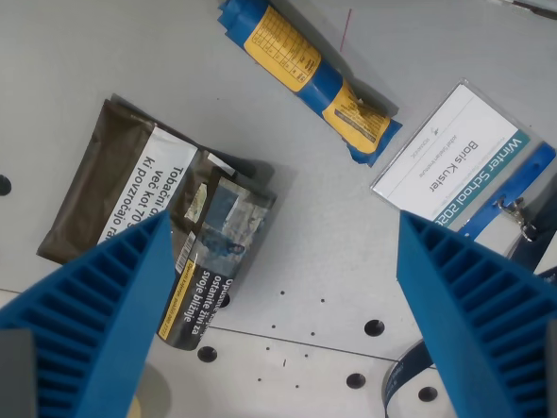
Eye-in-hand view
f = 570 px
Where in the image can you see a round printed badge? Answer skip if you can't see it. skip
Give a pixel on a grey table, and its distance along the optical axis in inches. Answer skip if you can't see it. [313, 258], 18.9 inches
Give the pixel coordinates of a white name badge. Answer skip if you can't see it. [452, 158]
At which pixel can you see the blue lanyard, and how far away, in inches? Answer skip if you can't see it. [540, 239], 17.7 inches
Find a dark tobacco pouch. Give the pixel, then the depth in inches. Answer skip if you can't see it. [98, 190], 17.9 inches
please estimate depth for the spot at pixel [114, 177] 17.7 inches
